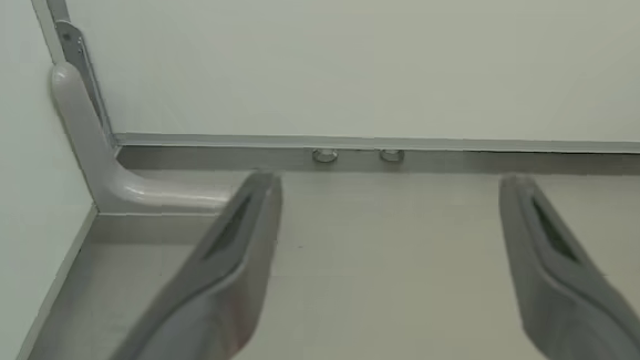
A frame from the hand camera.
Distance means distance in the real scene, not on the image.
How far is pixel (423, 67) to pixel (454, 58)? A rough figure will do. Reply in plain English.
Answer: A string stretched from pixel (423, 67) to pixel (454, 58) would measure 4 centimeters.
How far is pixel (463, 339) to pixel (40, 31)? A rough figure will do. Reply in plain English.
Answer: A string stretched from pixel (463, 339) to pixel (40, 31) would measure 53 centimeters.
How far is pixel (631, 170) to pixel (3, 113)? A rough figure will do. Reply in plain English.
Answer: A string stretched from pixel (631, 170) to pixel (3, 113) would measure 84 centimeters.
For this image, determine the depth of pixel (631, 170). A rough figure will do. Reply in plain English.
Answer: The depth of pixel (631, 170) is 81 centimeters.
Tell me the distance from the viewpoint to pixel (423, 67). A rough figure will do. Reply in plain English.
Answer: Along the camera's viewing axis, pixel (423, 67) is 67 centimeters out.
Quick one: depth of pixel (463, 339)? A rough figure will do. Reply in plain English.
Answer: The camera is separated from pixel (463, 339) by 60 centimeters.
